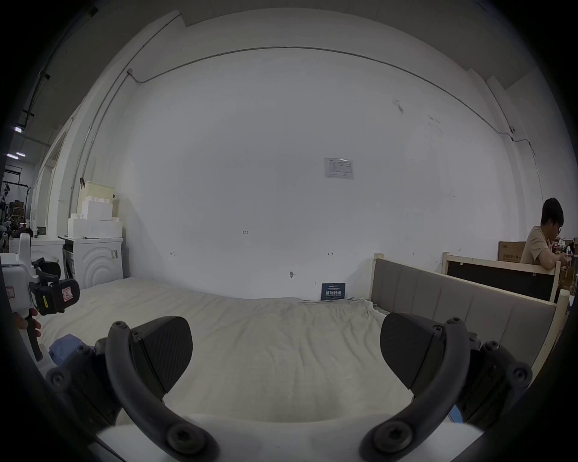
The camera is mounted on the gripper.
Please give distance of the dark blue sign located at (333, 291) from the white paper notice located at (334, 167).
0.923 meters.
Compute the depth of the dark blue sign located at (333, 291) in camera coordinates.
1.184 meters.
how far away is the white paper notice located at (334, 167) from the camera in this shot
1.208 meters.
